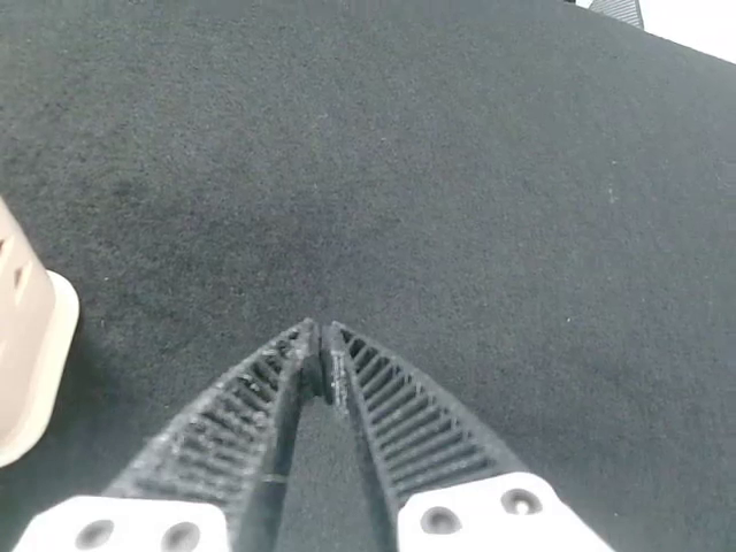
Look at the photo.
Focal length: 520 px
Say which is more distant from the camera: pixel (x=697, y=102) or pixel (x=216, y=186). pixel (x=697, y=102)
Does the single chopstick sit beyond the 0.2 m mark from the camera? no single chopstick visible
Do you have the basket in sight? yep
